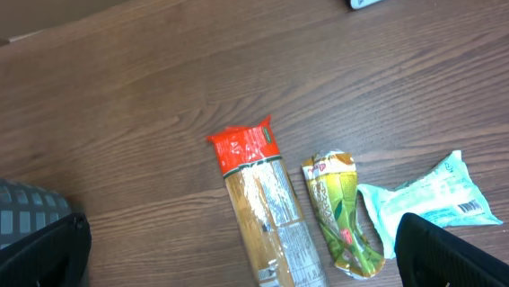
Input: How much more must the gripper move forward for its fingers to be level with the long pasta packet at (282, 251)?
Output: ~165mm
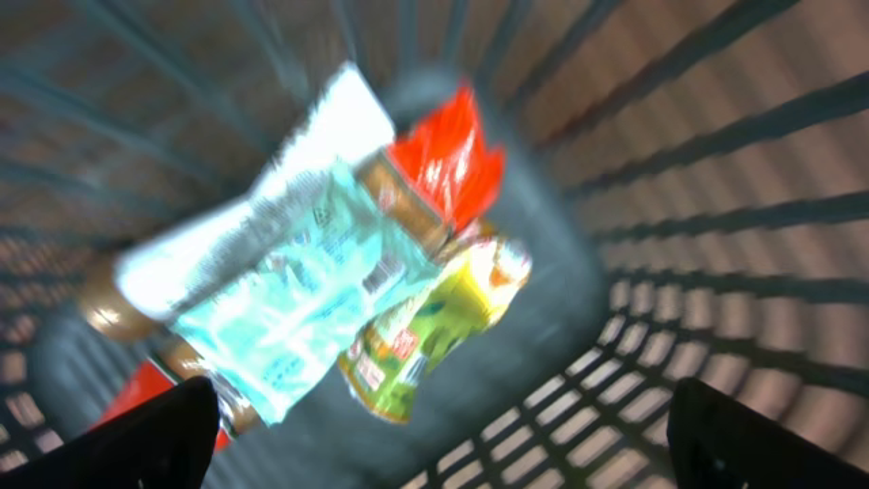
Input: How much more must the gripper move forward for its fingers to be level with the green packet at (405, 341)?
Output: ~134mm
